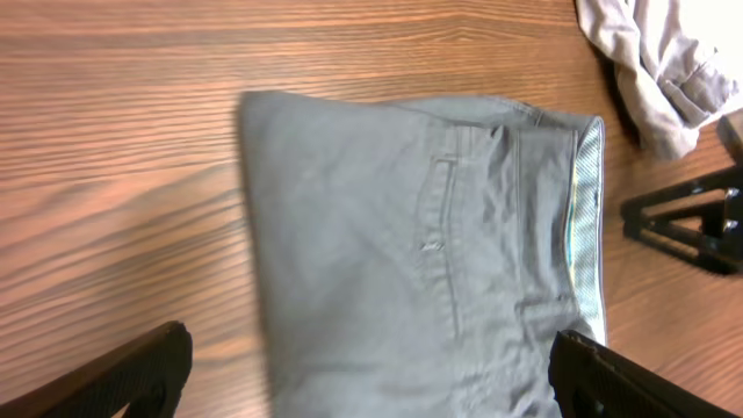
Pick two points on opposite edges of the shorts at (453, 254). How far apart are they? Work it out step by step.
Real size ≈ 26.0 cm
Endpoints: (254, 254), (600, 254)
Size in pixels = 600 - 254 = 346 px
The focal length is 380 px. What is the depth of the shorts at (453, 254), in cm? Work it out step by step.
Distance = focal length * real size / size in pixels = 380 * 26.0 / 346 = 28.6 cm
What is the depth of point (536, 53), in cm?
36.3
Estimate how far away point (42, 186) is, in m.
0.222
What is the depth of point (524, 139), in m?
0.295
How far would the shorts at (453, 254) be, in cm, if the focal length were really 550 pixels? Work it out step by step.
Distance = focal length * real size / size in pixels = 550 * 26.0 / 346 = 41.3 cm
